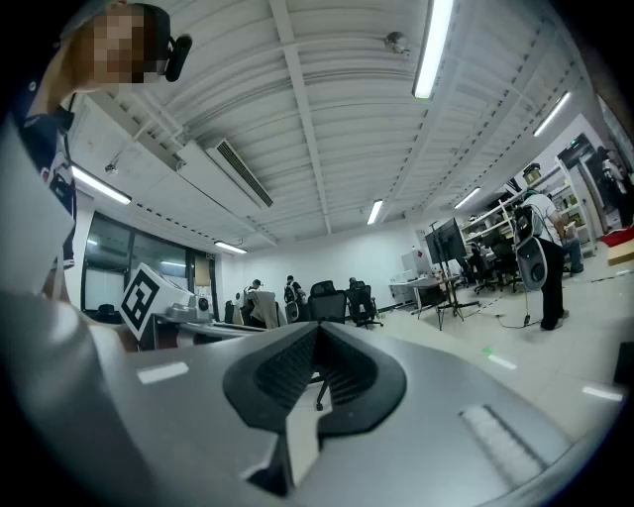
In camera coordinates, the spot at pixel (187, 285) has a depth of three hundred five centimetres.
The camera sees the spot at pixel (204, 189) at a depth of one hundred sixty-five centimetres.
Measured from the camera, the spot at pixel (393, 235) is four hundred thirty-nine centimetres away.
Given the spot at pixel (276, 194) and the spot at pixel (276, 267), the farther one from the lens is the spot at pixel (276, 267).
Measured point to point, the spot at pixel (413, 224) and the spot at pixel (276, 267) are four hundred fifty-five centimetres apart.
